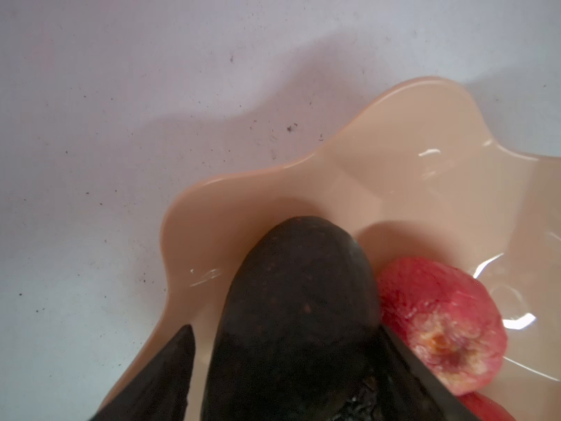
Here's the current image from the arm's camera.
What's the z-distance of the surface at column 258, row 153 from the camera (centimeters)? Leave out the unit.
15.4
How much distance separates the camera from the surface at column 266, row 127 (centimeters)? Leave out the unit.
15.4
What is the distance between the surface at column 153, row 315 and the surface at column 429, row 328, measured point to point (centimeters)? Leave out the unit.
16.2
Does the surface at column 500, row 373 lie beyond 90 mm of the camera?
Yes
